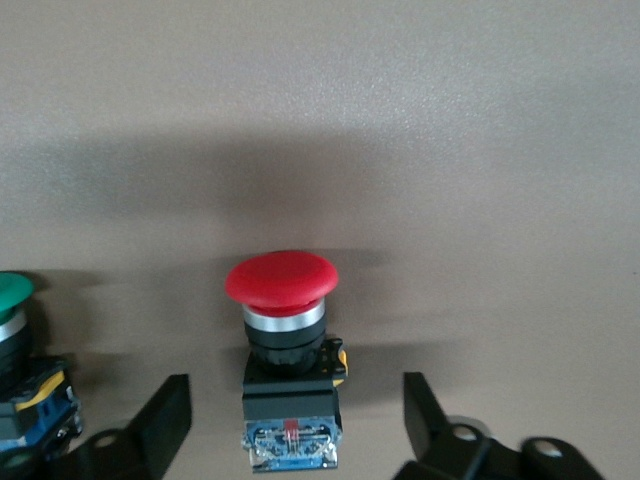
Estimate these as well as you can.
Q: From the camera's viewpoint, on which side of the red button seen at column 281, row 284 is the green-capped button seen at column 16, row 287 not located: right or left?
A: Right.
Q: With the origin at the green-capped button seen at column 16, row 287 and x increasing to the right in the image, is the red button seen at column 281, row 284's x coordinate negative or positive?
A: Positive.
